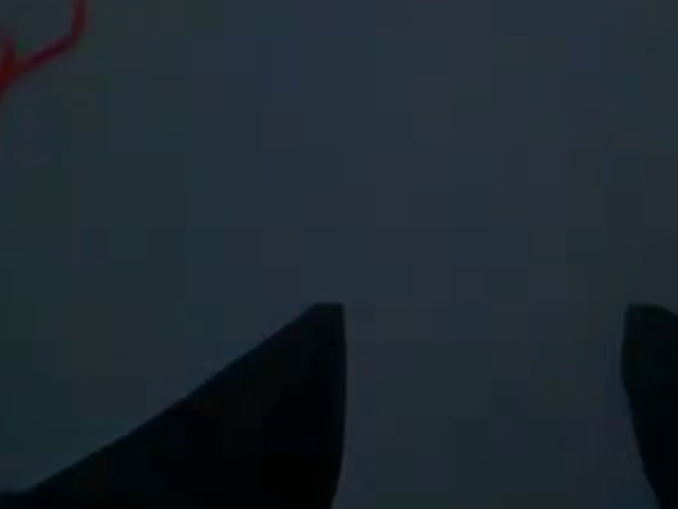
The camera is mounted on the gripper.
[request] How far does the surface at (x=591, y=443) lie from the point of view of this shot in millimetres?
[reply] approx. 244 mm
[request] Less than 100 mm from the camera: is that where the surface at (x=184, y=407) is?
[reply] yes
[request] Work out whether the surface at (x=134, y=367) or the surface at (x=598, y=376) is the more distant one.
[reply] the surface at (x=134, y=367)
[request] What is the distance between the surface at (x=184, y=407) and the surface at (x=153, y=469), measured point to point in millimetres?
[reply] approx. 11 mm
[request] How far off is the surface at (x=193, y=41) from whoever took this picture in millimetres?
[reply] approx. 324 mm
[request] What is the distance between the camera and the surface at (x=93, y=374) in millimetres?
[reply] approx. 297 mm
[request] Where along the depth axis is the surface at (x=153, y=469), counting from the camera in millimetres?
[reply] approx. 64 mm
[request] Please determine how far apart the surface at (x=93, y=374) and the surface at (x=134, y=367) are. [millimetres]
[reply] approx. 16 mm
